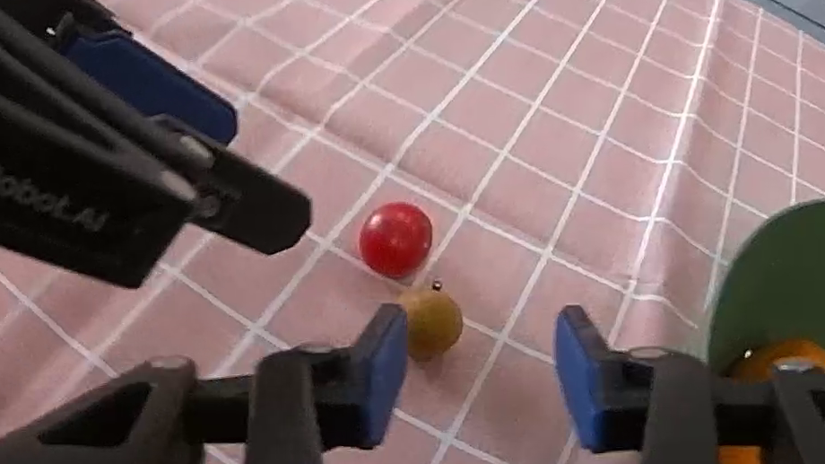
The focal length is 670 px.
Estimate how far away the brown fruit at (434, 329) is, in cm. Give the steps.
Physical size ≈ 2.5 cm
Edges: (426, 285), (439, 356)
Size in the image = √((439 - 426)² + (356 - 285)²) = 72 px
Depth = focal length · physical size / size in the image = 670 · 2.5 / 72 = 23.3 cm
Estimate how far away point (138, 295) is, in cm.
22.3
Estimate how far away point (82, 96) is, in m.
0.104
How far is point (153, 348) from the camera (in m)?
0.210
